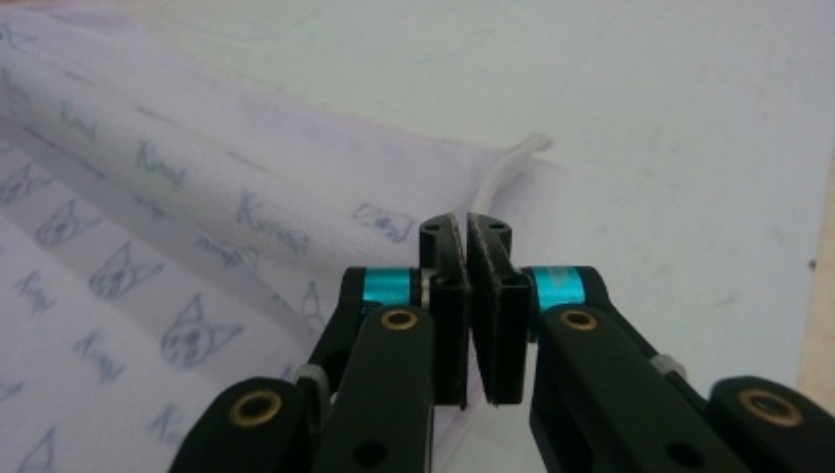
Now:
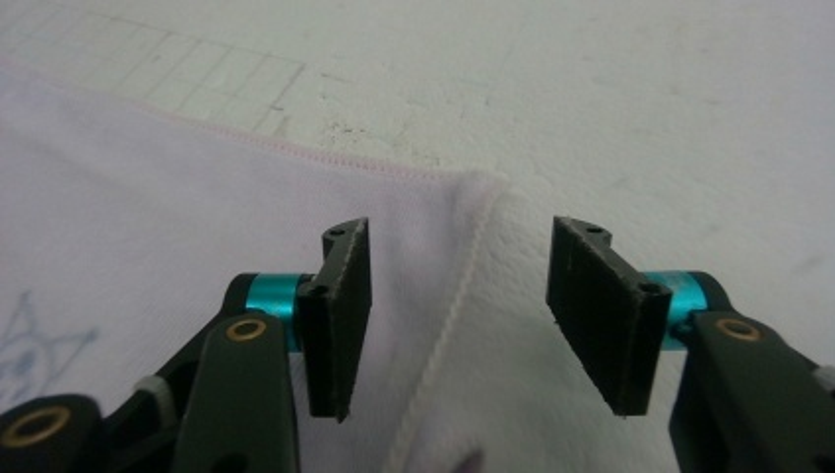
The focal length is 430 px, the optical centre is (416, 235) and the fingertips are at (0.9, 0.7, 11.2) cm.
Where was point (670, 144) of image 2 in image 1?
[640, 210]
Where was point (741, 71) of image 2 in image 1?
[697, 168]
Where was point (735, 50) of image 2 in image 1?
[695, 153]
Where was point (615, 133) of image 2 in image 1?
[601, 198]
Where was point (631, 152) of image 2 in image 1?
[611, 212]
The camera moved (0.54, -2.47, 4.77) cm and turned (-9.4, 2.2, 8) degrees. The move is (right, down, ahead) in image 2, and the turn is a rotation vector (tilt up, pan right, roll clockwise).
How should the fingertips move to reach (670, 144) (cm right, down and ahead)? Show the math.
In image 1: (640, 210)
Lens distortion: small
With the camera's turn undone = (640, 210) rotated by (9.4, -2.2, -8) degrees = (615, 109)
Shift in x = 615 - 670 = -55 px
Pixels from centre = 615 - 416 = 199 px
Depth = (focal length * move right - pixels from centre * move ahead) / shift = (430 * 0.54 - 199 * 4.77) / (-55) = (232.2 - 949.23) / (-55) = -717.03 / (-55) = 13.0 cm
Right of the camera = (x - centre x) * depth / focal length = (670 - 416) * 13.0 / 430 = 7.7 cm
Down from the camera = (y - centre y) * depth / focal length = (144 - 235) * 13.0 / 430 = -2.8 cm
From the fingertips = (right, down, depth) - fingertips = (7.7, -2.8, 13.0) - (0.9, 0.7, 11.2) = (6.8, -3.5, 1.8) cm
Between the fingers? no
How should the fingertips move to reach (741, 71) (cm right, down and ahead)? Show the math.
In image 1: (697, 168)
Lens distortion: small
With the camera's turn undone = (697, 168) rotated by (9.4, -2.2, -8) degrees = (669, 57)
Shift in x = 669 - 741 = -72 px
Pixels from centre = 669 - 416 = 253 px
Depth = (focal length * move right - pixels from centre * move ahead) / shift = (430 * 0.54 - 253 * 4.77) / (-72) = (232.2 - 1206.81) / (-72) = -974.61 / (-72) = 13.5 cm
Right of the camera: about 10.3 cm
Down from the camera: about -5.3 cm
From the fingertips = (right, down, depth) - fingertips = (10.3, -5.3, 13.5) - (0.9, 0.7, 11.2) = (9.4, -6.0, 2.3) cm
Between the fingers? no
